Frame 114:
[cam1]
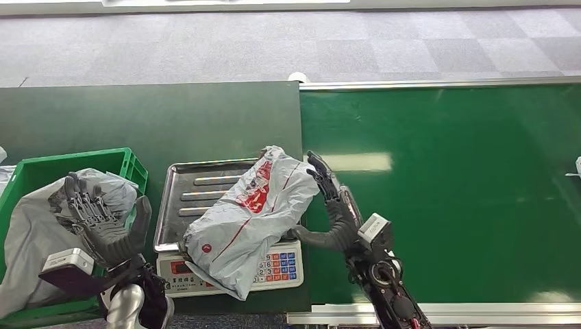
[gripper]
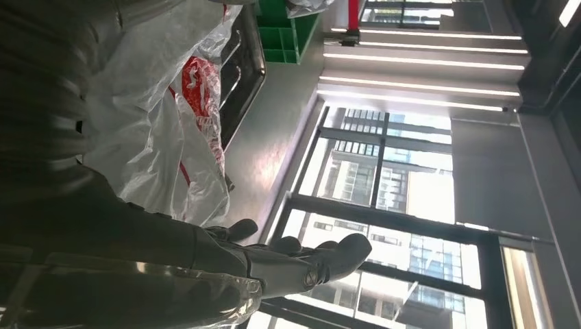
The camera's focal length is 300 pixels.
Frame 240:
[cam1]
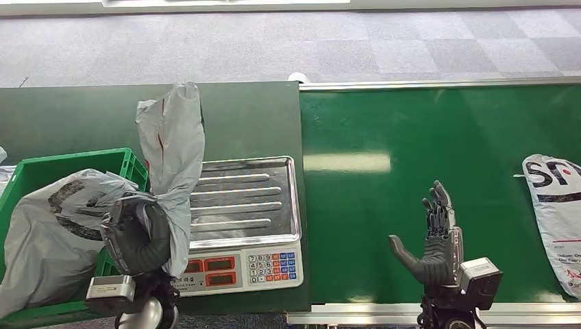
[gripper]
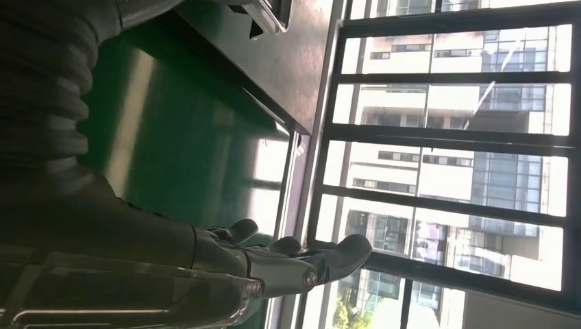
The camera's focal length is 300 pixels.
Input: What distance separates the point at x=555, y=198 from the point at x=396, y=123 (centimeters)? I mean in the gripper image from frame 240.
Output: Roughly 136 cm
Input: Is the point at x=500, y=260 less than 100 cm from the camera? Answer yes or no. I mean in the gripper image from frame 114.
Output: No
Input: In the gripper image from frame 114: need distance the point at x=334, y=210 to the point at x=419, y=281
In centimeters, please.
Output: Roughly 109 cm
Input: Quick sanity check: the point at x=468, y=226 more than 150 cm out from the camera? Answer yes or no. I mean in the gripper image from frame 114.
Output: Yes
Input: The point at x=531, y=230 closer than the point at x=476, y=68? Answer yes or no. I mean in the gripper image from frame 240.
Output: Yes
